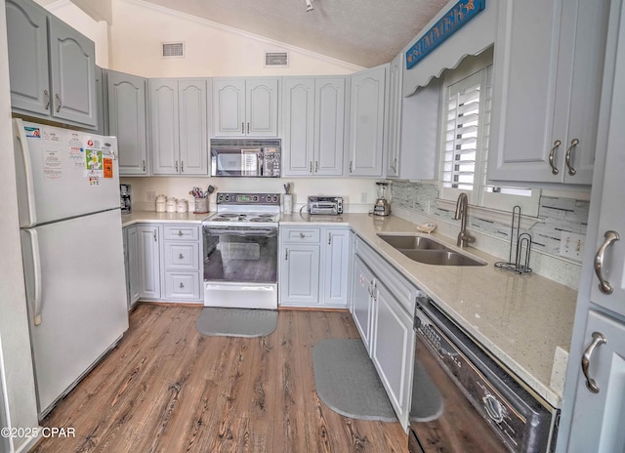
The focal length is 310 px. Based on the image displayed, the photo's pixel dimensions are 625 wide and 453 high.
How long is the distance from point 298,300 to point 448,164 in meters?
1.87

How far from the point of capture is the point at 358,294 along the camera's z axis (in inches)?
102

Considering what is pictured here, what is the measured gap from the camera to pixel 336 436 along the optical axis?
1.66 m

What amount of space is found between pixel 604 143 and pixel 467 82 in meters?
1.82

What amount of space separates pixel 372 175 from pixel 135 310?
8.92 feet

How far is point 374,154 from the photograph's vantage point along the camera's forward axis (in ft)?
10.2

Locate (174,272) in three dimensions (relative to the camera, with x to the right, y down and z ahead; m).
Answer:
(-1.40, 0.47, 3.17)

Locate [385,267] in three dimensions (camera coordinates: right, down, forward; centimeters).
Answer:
(43, 24, 187)

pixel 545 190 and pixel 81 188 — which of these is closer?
pixel 545 190

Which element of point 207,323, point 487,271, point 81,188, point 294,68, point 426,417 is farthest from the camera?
point 294,68

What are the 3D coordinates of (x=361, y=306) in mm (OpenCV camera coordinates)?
(390, 630, 2479)

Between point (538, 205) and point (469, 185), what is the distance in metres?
0.64

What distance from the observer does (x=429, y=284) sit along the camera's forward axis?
1.32 m

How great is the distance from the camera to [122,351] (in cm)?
239

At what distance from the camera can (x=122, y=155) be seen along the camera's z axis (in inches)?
126

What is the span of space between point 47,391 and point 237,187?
2418 mm

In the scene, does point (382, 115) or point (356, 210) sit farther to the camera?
point (356, 210)

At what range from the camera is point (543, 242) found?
1.47 meters

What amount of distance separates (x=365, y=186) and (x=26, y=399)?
3.20 meters

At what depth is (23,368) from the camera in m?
1.51

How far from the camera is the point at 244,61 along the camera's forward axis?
3.48 metres

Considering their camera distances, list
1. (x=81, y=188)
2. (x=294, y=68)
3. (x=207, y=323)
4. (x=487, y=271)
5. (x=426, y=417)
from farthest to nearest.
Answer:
(x=294, y=68), (x=207, y=323), (x=81, y=188), (x=487, y=271), (x=426, y=417)

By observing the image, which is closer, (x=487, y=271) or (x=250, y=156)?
(x=487, y=271)
